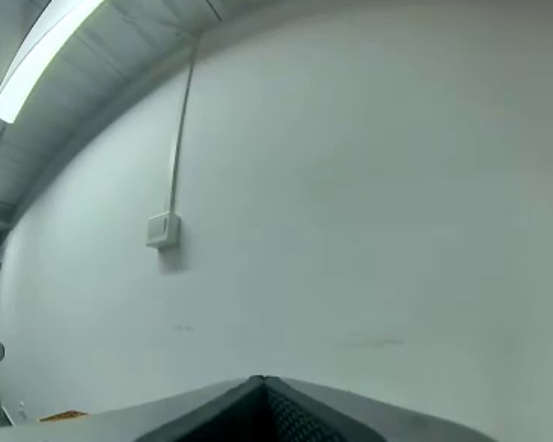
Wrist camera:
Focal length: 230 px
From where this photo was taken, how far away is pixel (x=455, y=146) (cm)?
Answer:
44.1 cm
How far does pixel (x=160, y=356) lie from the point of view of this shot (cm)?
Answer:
48.9 cm
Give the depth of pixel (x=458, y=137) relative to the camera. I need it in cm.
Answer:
44.6 cm
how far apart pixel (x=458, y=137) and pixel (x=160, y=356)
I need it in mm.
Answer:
898 mm
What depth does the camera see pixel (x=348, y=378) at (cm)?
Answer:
34.1 cm
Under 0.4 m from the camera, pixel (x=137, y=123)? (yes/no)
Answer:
No
